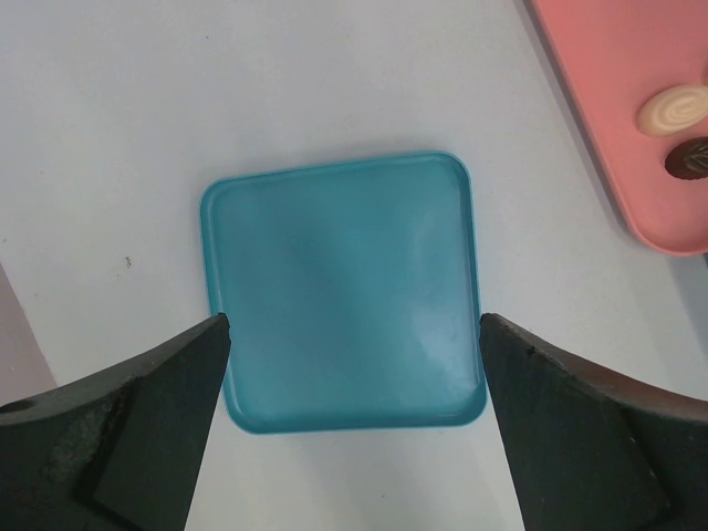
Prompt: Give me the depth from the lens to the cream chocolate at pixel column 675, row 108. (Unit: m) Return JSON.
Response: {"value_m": 0.248}

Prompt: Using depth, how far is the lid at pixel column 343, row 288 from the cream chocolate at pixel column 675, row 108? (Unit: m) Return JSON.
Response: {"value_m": 0.227}

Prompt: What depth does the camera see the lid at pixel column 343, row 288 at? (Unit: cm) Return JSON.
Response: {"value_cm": 30.0}

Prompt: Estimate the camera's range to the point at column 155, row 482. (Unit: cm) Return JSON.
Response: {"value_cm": 9.5}

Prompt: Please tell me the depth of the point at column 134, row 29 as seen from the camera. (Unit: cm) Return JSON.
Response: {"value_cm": 29.6}

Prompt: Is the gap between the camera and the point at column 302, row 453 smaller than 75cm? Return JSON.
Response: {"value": true}

